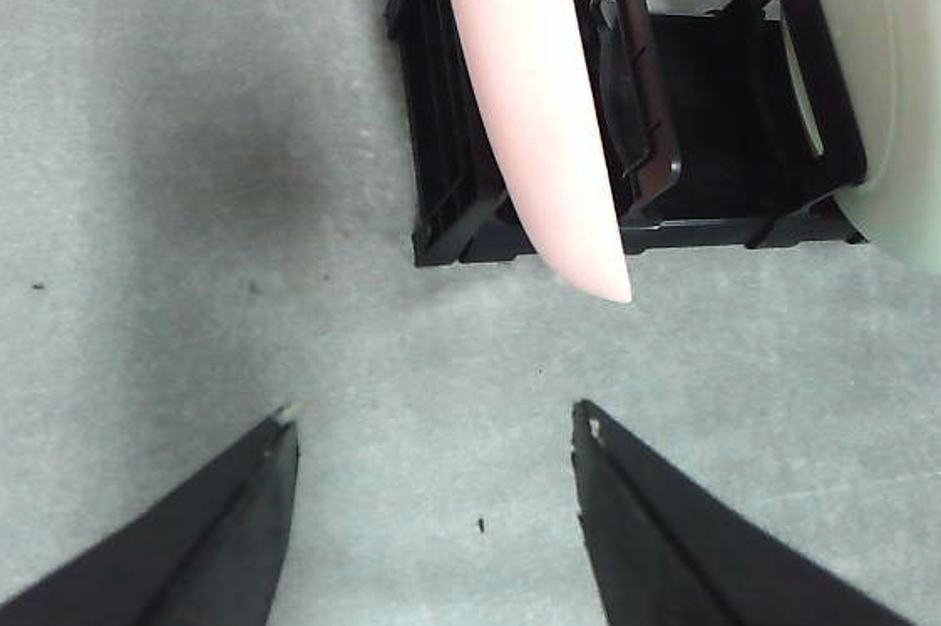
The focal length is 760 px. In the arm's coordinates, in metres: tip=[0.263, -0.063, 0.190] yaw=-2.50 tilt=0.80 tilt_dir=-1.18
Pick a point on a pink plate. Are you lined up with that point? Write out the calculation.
Pink plate: pixel (534, 62)
Where the gripper would land if lowered vertically: (323, 510)
Gap right in the picture ≈ 0.026 m
Gap up in the picture ≈ 0.084 m
Picture right, in the arm's axes = (cos(yaw), sin(yaw)) = (cos(-2.50), sin(-2.50)) = (-0.801, -0.598)
Picture up, in the arm's axes = (-sin(yaw), cos(yaw)) = (0.598, -0.801)
Move = gap right × picture right + gap up × picture up = 0.026 × (-0.801, -0.598) + 0.084 × (0.598, -0.801) = (0.029, -0.083) m
Target = tip + move = (0.263, -0.063) + (0.029, -0.083) = (0.292, -0.146) m
Length of the move = √(0.029² + (-0.083)²) = 0.088 m
Lined up (within 0.02 m)? 0.088 ≥ 0.02, so no
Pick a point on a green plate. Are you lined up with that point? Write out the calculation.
Green plate: pixel (894, 44)
Where the gripper would land if lowered vertically: (323, 510)
Gap right in the picture ≈ 0.163 m
Gap up in the picture ≈ 0.137 m
Picture right, in the arm's axes = (cos(yaw), sin(yaw)) = (cos(-2.50), sin(-2.50)) = (-0.801, -0.598)
Picture up, in the arm's axes = (-sin(yaw), cos(yaw)) = (0.598, -0.801)
Move = gap right × picture right + gap up × picture up = 0.163 × (-0.801, -0.598) + 0.137 × (0.598, -0.801) = (-0.049, -0.207) m
Target = tip + move = (0.263, -0.063) + (-0.049, -0.207) = (0.214, -0.270) m
Length of the move = √((-0.049)² + (-0.207)²) = 0.213 m
Lined up (within 0.02 m)? 0.213 ≥ 0.02, so no
